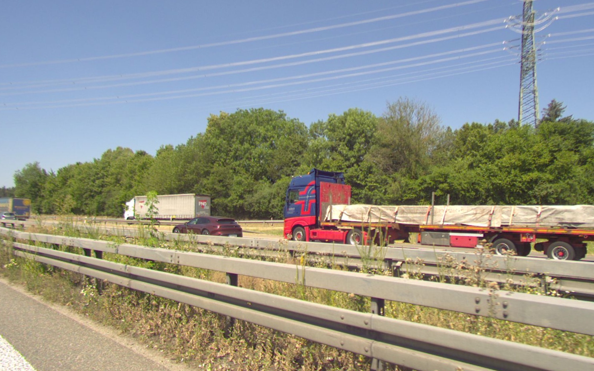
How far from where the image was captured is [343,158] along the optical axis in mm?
51633

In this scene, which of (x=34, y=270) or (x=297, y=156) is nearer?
(x=34, y=270)

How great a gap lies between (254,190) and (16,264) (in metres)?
52.0

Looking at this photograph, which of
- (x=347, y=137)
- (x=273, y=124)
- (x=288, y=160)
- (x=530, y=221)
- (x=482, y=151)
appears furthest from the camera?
(x=273, y=124)

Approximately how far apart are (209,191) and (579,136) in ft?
159

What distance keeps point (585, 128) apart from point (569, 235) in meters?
32.6

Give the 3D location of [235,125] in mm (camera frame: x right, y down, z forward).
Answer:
(-10209, -9597, 67041)

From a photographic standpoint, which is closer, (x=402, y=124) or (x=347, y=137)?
(x=402, y=124)

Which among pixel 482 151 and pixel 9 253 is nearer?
pixel 9 253

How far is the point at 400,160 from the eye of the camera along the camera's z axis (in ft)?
154

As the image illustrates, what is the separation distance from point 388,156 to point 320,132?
50.1 ft

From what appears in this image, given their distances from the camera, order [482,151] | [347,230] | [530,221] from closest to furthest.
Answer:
[530,221] < [347,230] < [482,151]

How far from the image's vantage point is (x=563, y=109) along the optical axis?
72.8 meters

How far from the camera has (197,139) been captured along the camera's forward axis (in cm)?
6655

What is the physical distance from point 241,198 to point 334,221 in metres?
42.3

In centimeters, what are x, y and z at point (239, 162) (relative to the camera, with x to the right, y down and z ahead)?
(-919, -353, 6495)

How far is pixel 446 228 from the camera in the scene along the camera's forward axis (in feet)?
54.2

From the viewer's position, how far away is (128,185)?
81.2m

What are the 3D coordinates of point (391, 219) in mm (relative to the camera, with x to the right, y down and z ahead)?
(4251, 1470, 17608)

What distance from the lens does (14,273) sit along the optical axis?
906cm

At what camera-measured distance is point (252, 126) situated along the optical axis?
67.8 metres

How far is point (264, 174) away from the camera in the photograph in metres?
67.0

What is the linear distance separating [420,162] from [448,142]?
6.73m
